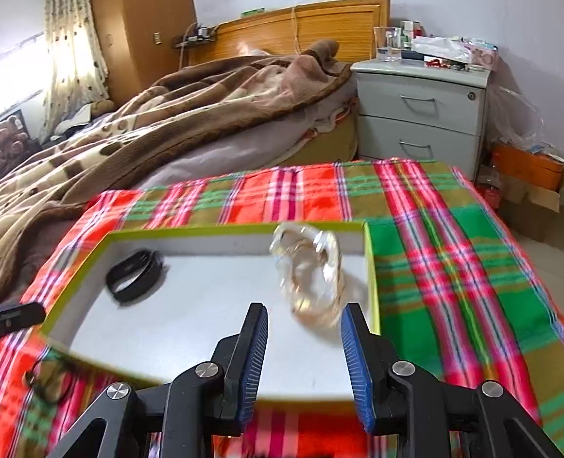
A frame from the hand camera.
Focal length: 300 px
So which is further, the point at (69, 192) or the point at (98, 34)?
point at (98, 34)
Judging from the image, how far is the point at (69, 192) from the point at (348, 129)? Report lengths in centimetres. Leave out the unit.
79.6
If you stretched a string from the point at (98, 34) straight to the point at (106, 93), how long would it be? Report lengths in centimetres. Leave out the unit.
54.8
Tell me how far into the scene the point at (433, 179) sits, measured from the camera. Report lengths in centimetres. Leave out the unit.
33.6
